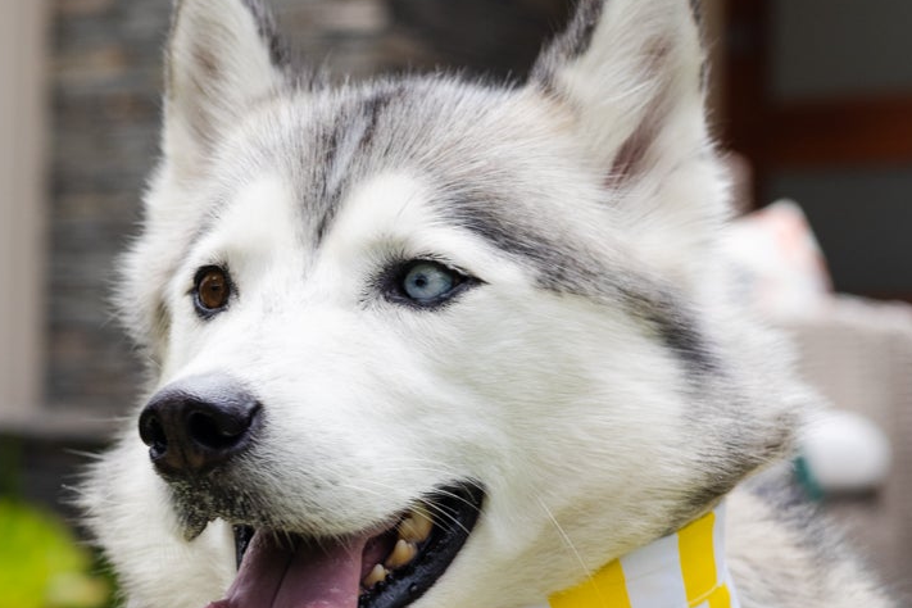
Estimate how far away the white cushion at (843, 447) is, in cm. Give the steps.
Edges: (797, 453), (890, 453)
Physical size ≈ 22.8 cm
Size in pixels = 890 − 797 = 93 px
Focal length ≈ 2470 px
Depth = focal length × physical size ÷ size in pixels = 2470 × 22.8 ÷ 93 = 605.5 cm
